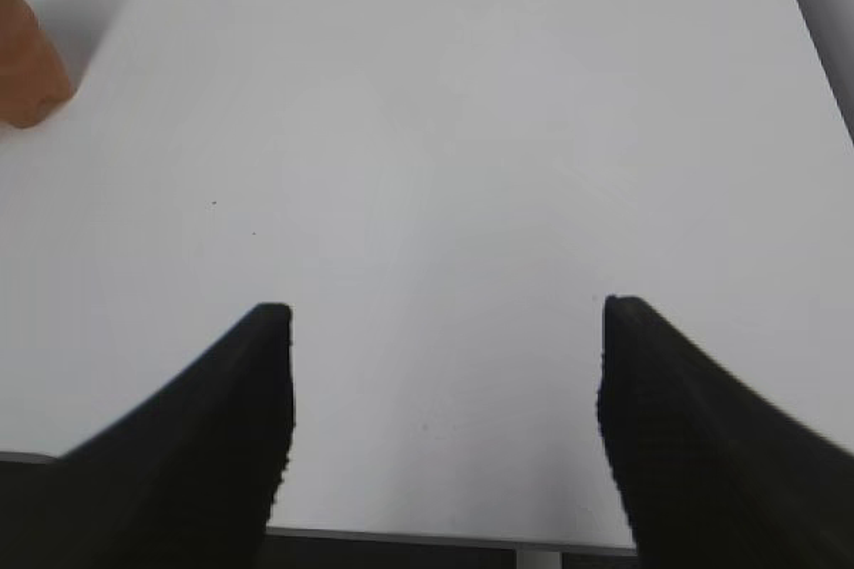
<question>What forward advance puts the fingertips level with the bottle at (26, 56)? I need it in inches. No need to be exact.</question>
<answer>Approximately 12 inches.</answer>
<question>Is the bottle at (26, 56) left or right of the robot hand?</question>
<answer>Hmm, left.</answer>
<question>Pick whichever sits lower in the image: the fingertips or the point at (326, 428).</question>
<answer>The point at (326, 428) is lower in the image.</answer>
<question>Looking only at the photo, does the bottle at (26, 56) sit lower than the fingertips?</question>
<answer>No.</answer>
